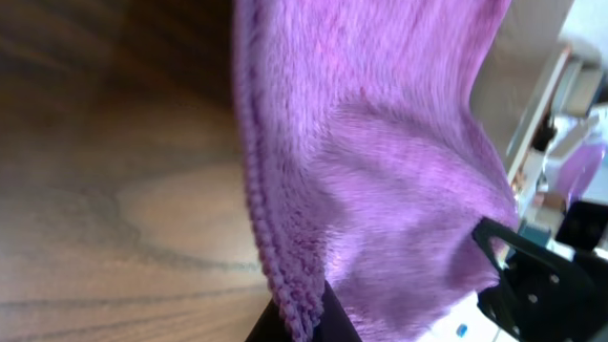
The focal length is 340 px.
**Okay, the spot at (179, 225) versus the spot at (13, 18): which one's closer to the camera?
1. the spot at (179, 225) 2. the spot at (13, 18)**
2.

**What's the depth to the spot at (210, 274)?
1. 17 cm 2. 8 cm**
1.

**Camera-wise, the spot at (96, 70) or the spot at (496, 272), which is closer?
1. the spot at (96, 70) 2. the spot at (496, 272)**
1.

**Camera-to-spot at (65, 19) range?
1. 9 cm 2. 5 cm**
1.

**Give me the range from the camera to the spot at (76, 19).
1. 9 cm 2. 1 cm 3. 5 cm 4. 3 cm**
1.

